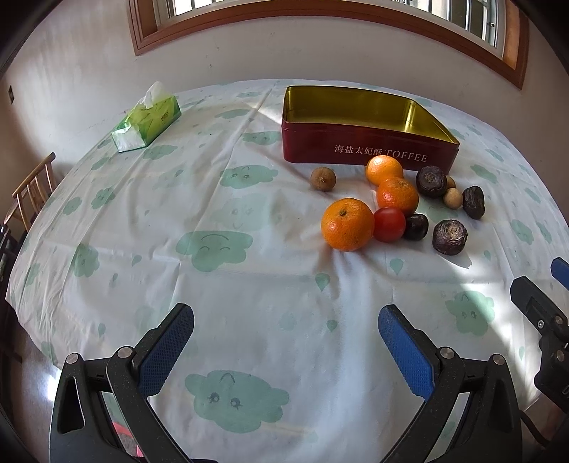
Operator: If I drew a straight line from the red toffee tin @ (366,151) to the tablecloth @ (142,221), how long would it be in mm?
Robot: 268 mm
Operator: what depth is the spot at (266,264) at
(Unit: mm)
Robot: 171 mm
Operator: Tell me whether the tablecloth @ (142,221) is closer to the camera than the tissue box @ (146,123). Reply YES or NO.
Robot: YES
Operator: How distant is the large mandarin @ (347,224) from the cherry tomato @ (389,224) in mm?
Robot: 41 mm
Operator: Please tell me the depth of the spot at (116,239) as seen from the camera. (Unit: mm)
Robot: 195 mm
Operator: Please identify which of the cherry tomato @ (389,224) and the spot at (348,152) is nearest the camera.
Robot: the cherry tomato @ (389,224)
